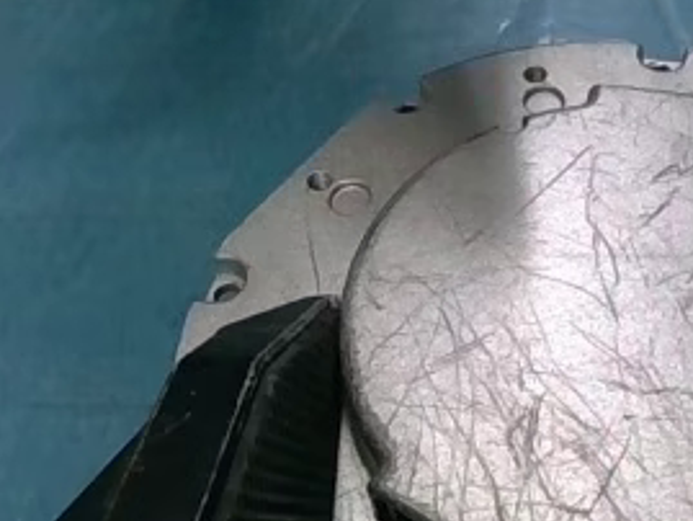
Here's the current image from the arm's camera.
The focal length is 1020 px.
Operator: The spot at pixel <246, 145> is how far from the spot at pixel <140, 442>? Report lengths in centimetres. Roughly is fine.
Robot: 13 cm
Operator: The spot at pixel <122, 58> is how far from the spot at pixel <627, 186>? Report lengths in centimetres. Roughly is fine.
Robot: 15 cm
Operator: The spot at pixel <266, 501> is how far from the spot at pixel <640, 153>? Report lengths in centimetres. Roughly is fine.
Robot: 6 cm
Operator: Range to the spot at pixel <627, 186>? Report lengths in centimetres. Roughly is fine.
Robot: 11 cm
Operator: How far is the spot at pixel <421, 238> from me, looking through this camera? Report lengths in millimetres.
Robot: 105 mm
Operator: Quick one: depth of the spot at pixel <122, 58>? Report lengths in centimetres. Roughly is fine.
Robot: 23 cm
